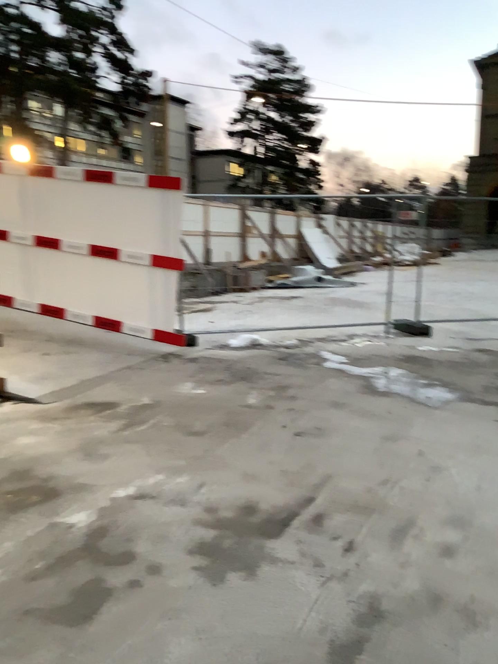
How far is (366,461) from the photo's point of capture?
11.7 feet

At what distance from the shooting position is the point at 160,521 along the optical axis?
2.82m

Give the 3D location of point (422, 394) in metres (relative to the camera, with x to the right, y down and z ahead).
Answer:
(1.54, 0.61, 4.86)

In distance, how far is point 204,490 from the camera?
317 centimetres

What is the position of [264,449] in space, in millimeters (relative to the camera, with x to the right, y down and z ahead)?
(114, 850, 3775)

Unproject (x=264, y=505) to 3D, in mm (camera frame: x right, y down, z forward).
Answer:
(91, 987, 3002)

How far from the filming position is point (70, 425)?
4.17m

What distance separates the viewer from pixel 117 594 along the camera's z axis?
7.40ft

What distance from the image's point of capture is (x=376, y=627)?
209cm

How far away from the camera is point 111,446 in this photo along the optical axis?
3781 mm

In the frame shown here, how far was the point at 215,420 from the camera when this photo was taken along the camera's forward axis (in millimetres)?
4293

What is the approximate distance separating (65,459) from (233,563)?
1570mm

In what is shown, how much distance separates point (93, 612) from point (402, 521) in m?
1.56

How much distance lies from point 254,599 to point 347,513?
2.81ft

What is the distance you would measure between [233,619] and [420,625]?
0.71 m

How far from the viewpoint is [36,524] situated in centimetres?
277
